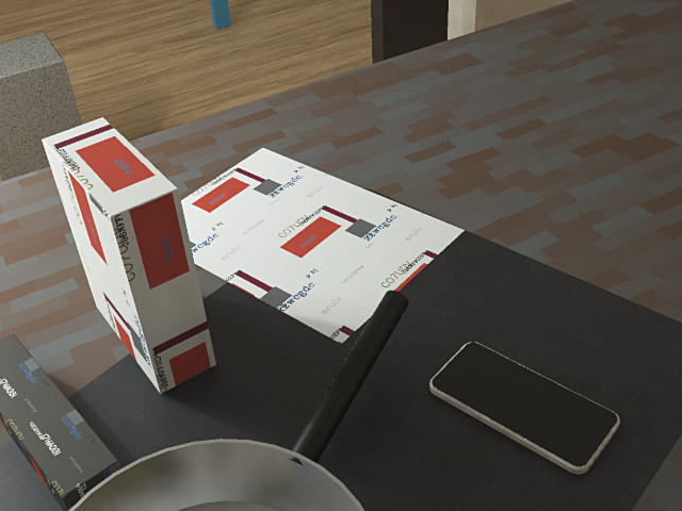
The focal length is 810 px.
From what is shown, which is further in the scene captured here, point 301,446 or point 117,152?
point 117,152

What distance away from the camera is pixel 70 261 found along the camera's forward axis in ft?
2.821

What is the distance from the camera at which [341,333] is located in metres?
0.755

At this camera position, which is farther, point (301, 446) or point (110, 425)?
point (110, 425)

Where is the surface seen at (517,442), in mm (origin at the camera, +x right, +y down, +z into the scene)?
(141, 150, 651)

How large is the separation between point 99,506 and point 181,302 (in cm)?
17.3

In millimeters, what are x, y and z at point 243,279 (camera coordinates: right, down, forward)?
(-100, 25, 822)

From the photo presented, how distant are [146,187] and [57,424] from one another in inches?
8.02

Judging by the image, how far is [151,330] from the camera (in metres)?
0.663

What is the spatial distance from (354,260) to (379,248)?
32mm

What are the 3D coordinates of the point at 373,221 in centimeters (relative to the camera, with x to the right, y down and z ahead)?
(3.6, -3.7, 88.6)

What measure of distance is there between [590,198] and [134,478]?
0.574 metres

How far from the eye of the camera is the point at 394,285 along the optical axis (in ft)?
2.636

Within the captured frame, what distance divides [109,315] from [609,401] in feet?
1.493

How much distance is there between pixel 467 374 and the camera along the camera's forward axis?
0.698m

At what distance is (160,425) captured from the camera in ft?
2.233

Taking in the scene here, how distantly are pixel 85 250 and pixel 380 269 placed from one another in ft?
0.953

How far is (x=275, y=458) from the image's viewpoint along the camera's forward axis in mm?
602

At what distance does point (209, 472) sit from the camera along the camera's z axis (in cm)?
61.1

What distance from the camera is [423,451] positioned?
64.8cm
